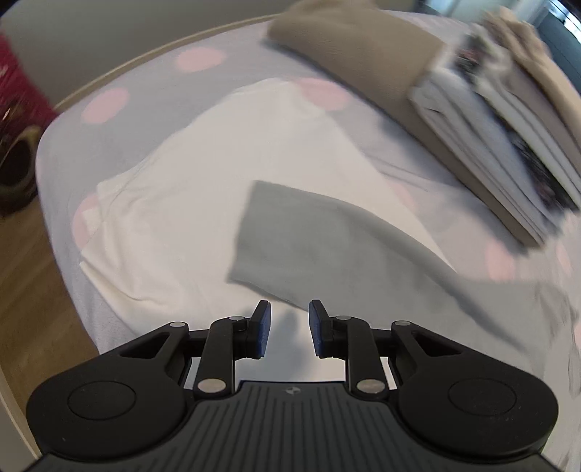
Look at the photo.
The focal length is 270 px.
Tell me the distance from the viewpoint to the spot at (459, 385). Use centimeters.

5.2 cm

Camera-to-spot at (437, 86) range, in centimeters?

21.3 cm

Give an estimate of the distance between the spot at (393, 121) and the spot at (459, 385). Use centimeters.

32.0 cm

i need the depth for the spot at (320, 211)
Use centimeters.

21.3 cm

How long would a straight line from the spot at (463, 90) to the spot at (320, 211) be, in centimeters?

18.9 cm

